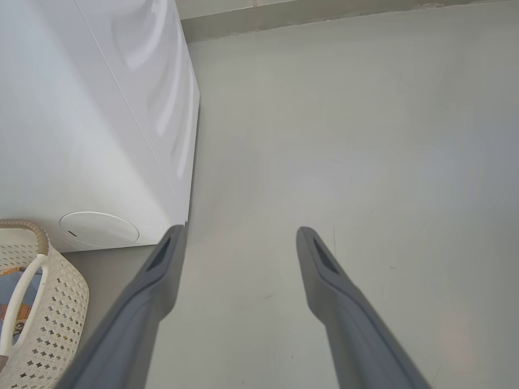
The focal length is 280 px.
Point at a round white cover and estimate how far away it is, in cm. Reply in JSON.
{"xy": [99, 229], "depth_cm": 39.4}
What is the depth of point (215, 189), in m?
0.508
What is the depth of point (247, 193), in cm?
48.9
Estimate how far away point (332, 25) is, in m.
0.818
